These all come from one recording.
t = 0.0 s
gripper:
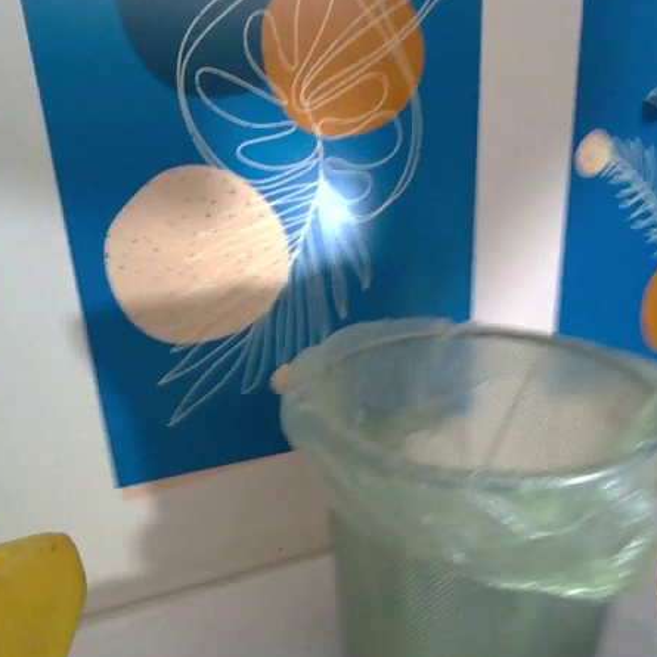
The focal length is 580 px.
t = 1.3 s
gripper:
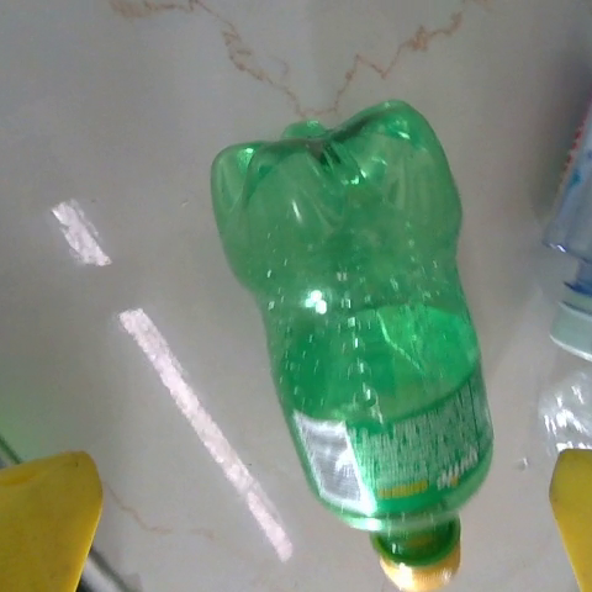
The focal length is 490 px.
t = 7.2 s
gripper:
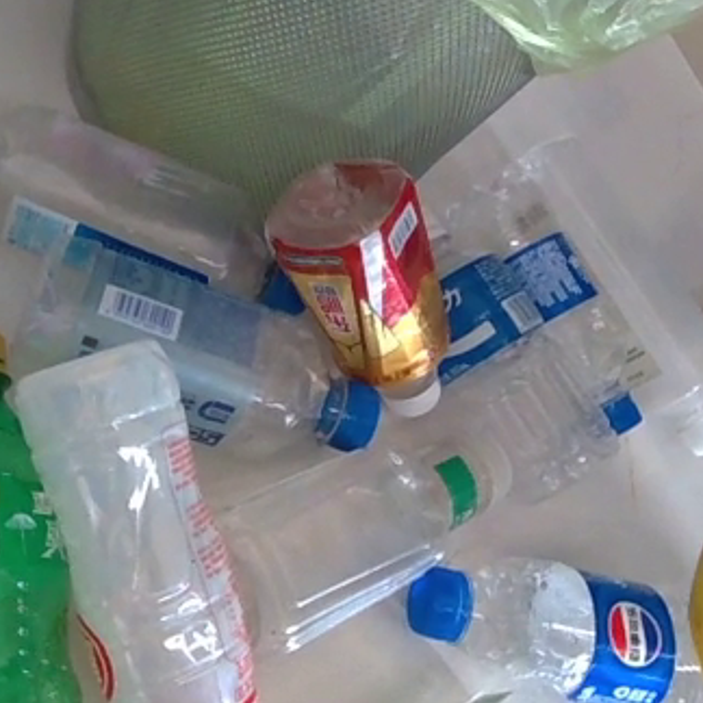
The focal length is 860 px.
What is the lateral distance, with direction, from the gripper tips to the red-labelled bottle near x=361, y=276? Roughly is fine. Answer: right: 0.02 m
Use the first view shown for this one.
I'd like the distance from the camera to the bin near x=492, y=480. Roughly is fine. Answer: ~0.32 m
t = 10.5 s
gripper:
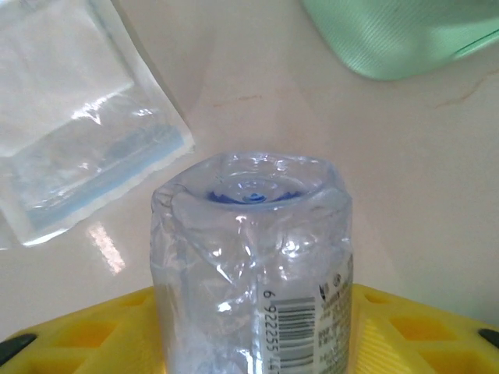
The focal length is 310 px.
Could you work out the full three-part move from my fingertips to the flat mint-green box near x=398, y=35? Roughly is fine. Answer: right: 0.05 m, up: 0.07 m, forward: 0.05 m
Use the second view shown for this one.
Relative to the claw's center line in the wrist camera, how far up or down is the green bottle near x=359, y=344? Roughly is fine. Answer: up: 0.01 m
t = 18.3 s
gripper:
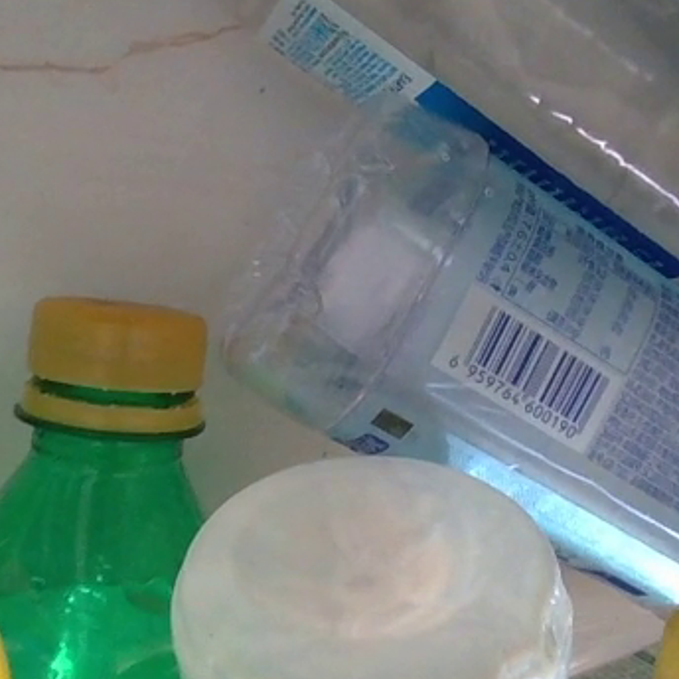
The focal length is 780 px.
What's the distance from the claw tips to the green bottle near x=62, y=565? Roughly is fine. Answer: ~0.05 m
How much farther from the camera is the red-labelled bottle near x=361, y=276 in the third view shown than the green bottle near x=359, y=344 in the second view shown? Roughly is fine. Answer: 0.23 m
